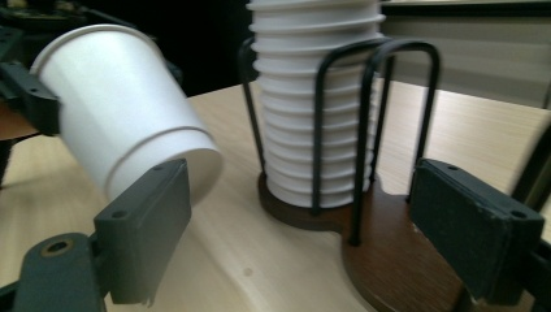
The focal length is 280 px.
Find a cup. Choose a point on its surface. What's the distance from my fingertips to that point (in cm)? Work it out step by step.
Where the fingertips would meet: at (297, 177), depth ≈ 11.2 cm
Cup: at (133, 126), depth ≈ 13.5 cm
Ahead = object depth − fingertip depth = 13.5 − 11.2 = 2.3 cm
Right of the fingertips ≈ -7.7 cm
Down from the fingertips ≈ -2.3 cm
Distance = √(ahead² + right² + down²) = √(2.3² + (-7.7)² + (-2.3)²) = 8.4 cm
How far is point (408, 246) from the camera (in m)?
0.178
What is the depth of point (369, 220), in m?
0.200
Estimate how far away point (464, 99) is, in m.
0.426
